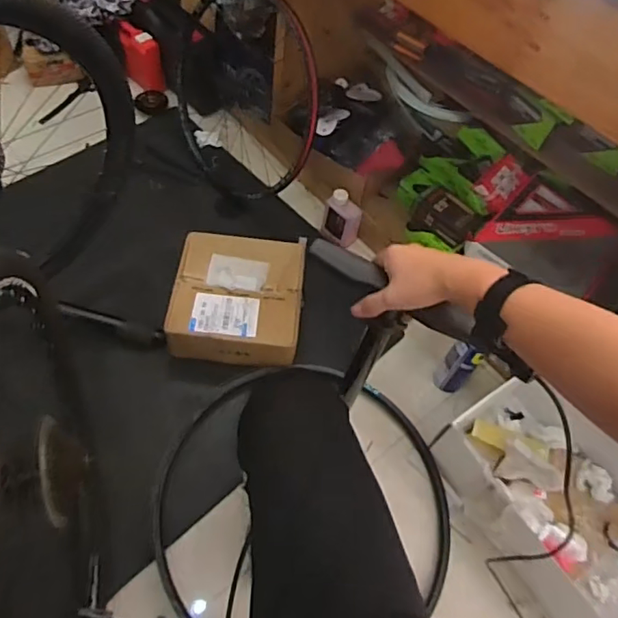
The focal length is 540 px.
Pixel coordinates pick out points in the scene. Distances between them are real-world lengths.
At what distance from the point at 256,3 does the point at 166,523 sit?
4.477ft

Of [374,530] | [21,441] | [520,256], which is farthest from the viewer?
[520,256]

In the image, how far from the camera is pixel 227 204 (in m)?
1.398

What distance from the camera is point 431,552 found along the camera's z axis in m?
1.127

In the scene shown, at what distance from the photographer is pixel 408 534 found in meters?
1.142

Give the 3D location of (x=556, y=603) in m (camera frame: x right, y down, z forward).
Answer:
(0.436, 0.516, 1.042)

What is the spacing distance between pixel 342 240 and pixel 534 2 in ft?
2.584

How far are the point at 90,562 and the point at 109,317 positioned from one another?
18.84 inches

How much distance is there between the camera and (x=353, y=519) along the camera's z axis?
24.36 inches

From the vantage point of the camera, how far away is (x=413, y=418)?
3.965ft

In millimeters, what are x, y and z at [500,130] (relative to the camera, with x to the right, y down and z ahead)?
(426, -402, 1208)

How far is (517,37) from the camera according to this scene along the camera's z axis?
2.574 feet

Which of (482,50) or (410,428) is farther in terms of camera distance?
(410,428)

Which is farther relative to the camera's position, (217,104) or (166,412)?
(217,104)

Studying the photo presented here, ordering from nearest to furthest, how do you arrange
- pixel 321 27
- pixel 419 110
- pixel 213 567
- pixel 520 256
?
pixel 213 567 → pixel 520 256 → pixel 321 27 → pixel 419 110

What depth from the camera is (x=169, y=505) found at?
106.8 cm

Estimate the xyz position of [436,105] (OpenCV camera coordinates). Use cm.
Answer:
(33.4, -53.8, 140.3)

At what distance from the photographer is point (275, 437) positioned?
680mm

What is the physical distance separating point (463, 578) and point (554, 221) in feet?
2.514

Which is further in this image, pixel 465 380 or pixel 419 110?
pixel 419 110

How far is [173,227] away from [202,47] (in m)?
0.574

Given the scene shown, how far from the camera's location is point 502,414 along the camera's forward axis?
4.202 ft

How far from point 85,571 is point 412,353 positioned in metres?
0.780
